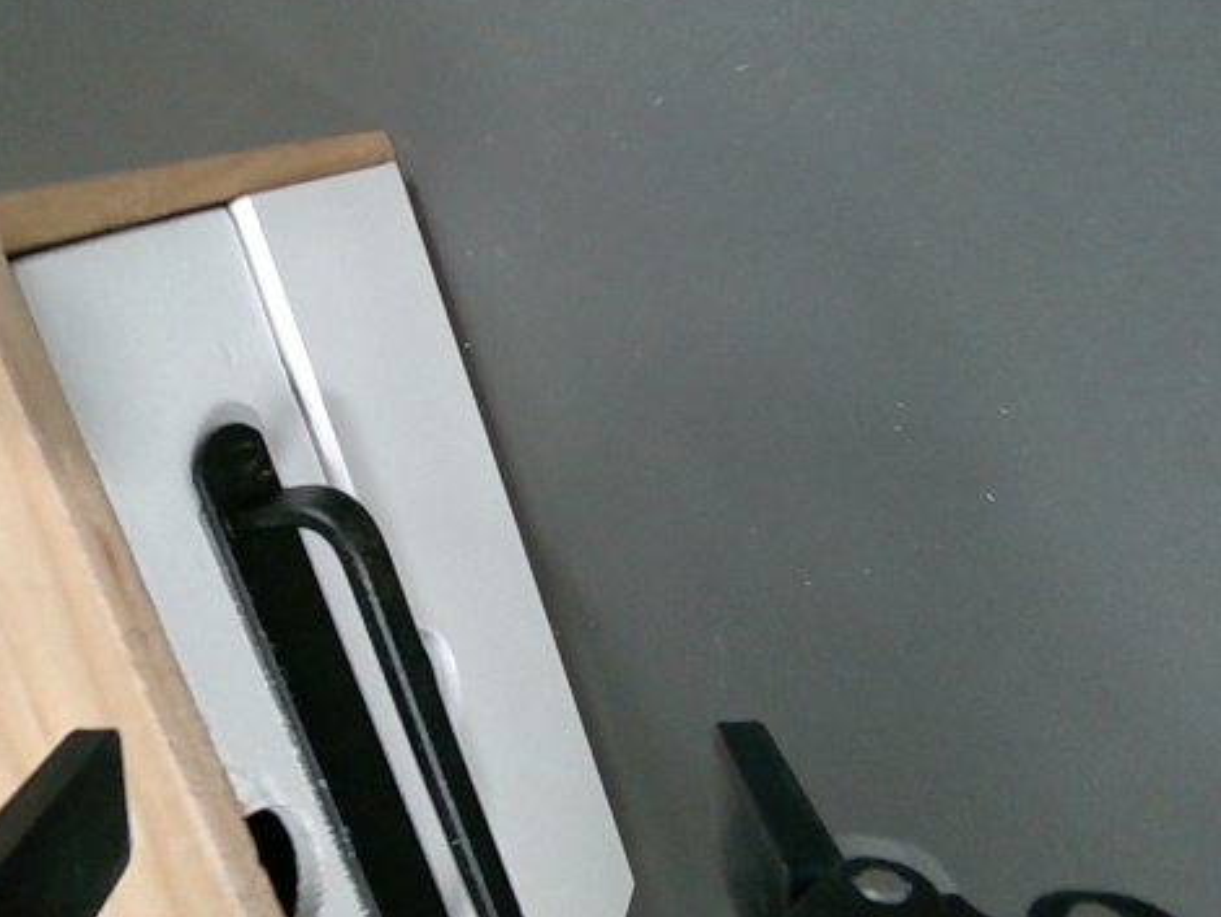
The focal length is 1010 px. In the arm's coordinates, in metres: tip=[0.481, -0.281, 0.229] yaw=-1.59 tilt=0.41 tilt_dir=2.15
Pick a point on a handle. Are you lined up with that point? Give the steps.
Handle: pixel (362, 741)
Spot straight below the gripper: (675, 386)
Offset right in the picture ≈ -0.058 m
Offset up in the picture ≈ -0.063 m
Picture right, in the arm's axes = (cos(yaw), sin(yaw)) = (cos(-1.59), sin(-1.59)) = (-0.019, -1.000)
Picture up, in the arm's axes = (-sin(yaw), cos(yaw)) = (1.000, -0.019)
Move = offset right × picture right + offset up × picture up = -0.058 × (-0.019, -1.000) + (-0.063) × (1.000, -0.019) = (-0.062, 0.059) m
New position = tip + move = (0.481, -0.281) + (-0.062, 0.059) = (0.419, -0.222) m
Distance to move = √((-0.062)² + 0.059²) = 0.086 m
Lined up (within 0.02 m)? 0.086 ≥ 0.02, so no
